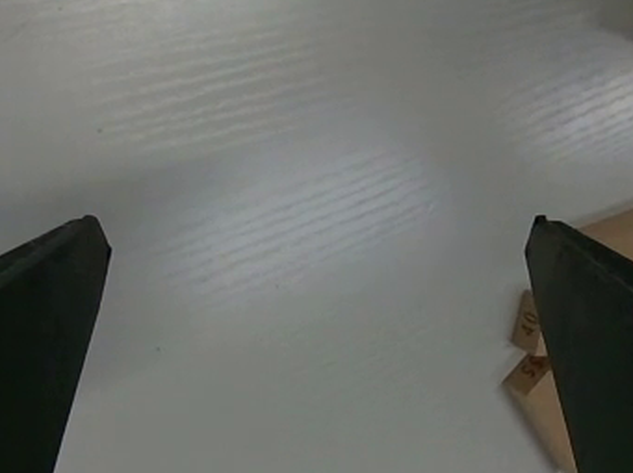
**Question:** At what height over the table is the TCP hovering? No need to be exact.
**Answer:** The drop is 8 cm.

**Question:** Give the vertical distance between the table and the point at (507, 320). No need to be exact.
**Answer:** It's 0 cm up.

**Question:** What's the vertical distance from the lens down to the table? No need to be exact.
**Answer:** The camera is at 21 cm.

